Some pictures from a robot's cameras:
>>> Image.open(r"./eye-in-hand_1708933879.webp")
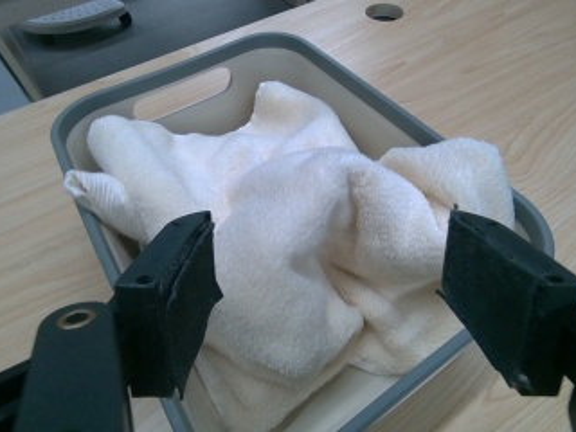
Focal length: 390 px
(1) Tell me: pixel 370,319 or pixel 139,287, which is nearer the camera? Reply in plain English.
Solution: Between pixel 370,319 and pixel 139,287, the one that comes first in depth is pixel 139,287.
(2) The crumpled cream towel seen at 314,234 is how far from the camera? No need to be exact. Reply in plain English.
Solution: The image puts the crumpled cream towel seen at 314,234 at a depth of 177 mm.
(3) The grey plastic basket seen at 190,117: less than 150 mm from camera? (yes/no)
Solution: no
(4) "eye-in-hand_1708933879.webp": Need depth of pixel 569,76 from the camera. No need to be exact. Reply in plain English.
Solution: The distance from the camera to pixel 569,76 is 405 mm.
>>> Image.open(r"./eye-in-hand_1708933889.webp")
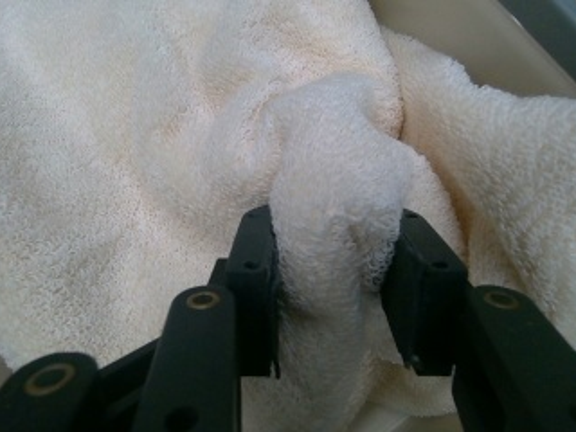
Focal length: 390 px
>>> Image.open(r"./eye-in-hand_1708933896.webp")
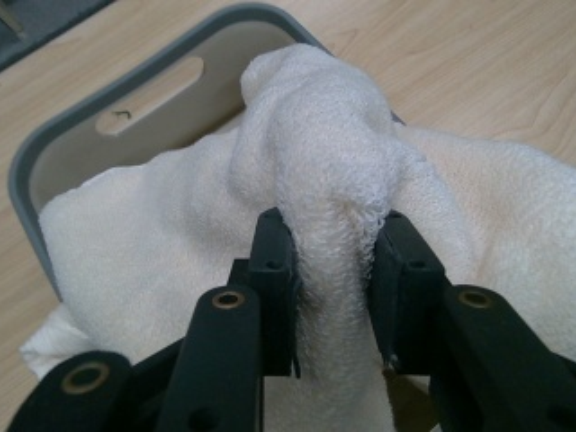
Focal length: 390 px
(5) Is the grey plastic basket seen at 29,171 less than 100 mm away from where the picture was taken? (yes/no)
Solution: no
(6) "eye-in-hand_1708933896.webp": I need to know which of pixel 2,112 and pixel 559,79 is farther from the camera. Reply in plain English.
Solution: Between pixel 559,79 and pixel 2,112, the one that lies farther from the camera is pixel 2,112.
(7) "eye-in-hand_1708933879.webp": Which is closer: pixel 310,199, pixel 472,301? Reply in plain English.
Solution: The nearer to the camera, of pixel 310,199 and pixel 472,301, is pixel 472,301.
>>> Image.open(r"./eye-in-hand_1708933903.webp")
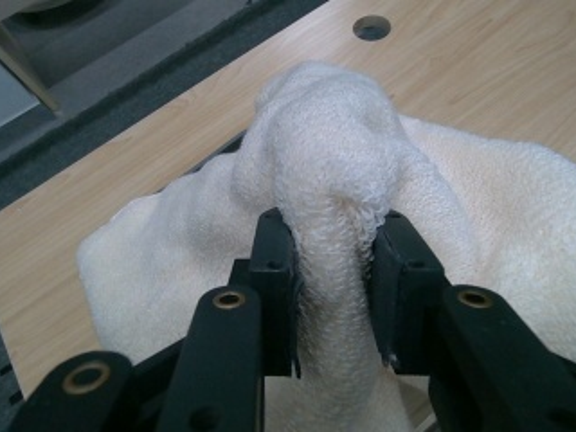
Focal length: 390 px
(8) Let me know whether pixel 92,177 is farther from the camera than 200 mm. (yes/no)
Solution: yes
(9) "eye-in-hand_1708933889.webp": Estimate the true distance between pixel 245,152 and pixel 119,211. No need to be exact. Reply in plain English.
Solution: The straight-line distance between pixel 245,152 and pixel 119,211 is 48 mm.
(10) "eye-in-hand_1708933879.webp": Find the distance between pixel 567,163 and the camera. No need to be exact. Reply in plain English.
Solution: From where the picture was taken, pixel 567,163 is about 333 mm away.
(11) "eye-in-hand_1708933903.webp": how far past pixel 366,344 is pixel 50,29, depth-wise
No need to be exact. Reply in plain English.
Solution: Pixel 50,29 is more remote from the camera than pixel 366,344 by 1464 mm.
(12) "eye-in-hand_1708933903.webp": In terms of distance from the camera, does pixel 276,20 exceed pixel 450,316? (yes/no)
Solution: yes
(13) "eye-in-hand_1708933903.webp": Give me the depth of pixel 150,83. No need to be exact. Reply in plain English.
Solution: Relative to the camera, pixel 150,83 sits at a depth of 1383 mm.
